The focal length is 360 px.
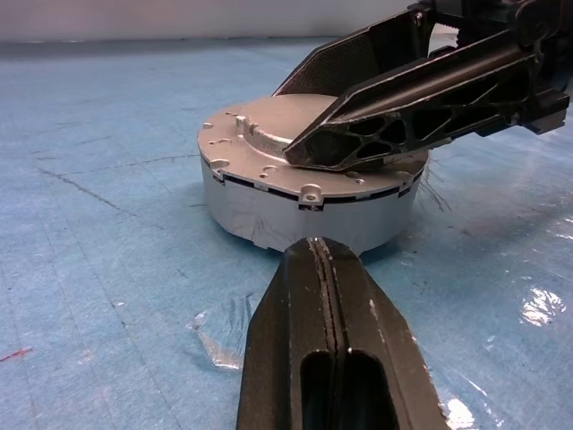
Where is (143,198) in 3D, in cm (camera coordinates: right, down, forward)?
(-7.0, -1.0, 17.2)

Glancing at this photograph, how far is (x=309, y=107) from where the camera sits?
0.151 metres

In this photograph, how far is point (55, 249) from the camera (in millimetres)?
139

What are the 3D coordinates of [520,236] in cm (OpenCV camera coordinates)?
(11.0, 0.9, 16.4)

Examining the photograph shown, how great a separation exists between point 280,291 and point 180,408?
0.152ft

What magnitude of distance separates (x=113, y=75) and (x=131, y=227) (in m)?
0.284

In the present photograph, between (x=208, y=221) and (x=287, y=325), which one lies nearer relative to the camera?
(x=287, y=325)

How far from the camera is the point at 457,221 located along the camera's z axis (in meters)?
0.171

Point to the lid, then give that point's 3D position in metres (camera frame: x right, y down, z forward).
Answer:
[268, 134], at (-0.007, -0.030, 0.128)

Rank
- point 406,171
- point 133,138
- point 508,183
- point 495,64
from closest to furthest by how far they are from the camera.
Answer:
point 495,64 → point 406,171 → point 508,183 → point 133,138

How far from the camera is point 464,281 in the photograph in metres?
0.137

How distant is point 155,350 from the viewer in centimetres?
10.5

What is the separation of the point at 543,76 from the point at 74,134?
0.254 metres

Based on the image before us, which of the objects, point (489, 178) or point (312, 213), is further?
point (489, 178)

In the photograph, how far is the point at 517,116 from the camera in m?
0.108

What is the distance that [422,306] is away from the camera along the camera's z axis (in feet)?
0.408

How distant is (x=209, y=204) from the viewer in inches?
5.60

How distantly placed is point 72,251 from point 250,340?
107 millimetres
